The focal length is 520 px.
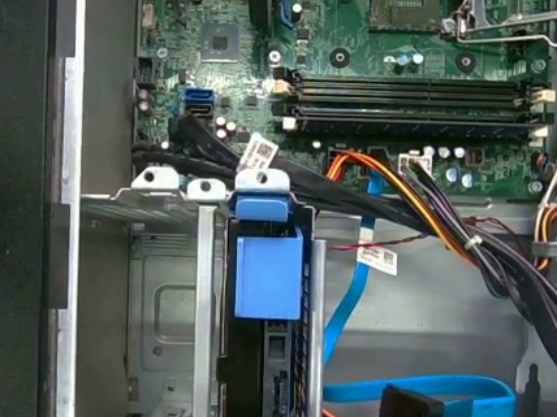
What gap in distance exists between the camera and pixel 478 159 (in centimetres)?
31.0

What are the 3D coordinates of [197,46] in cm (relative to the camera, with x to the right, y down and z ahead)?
(-4.9, -9.6, 31.4)

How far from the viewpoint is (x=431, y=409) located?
16.6 centimetres

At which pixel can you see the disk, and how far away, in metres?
[270, 278], 0.165 metres

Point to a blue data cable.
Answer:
(471, 386)

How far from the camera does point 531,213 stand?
31.9 centimetres

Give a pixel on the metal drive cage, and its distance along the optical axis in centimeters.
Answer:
(156, 317), 31.1 centimeters

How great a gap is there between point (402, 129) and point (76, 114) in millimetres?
195

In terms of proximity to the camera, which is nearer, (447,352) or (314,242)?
(314,242)

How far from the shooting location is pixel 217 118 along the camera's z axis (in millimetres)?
308

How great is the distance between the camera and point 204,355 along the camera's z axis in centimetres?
16.5

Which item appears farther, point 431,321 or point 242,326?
point 431,321

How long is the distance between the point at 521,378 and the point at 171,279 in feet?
0.666

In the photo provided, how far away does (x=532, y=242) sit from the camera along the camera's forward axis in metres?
0.294

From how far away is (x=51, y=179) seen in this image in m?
0.153

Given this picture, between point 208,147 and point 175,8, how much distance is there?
0.372ft

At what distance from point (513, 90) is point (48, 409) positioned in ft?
0.957

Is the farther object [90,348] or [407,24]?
[407,24]

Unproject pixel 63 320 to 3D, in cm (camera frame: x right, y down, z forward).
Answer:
(-6.5, 3.4, 15.2)

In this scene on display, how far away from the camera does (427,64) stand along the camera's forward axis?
31.8cm
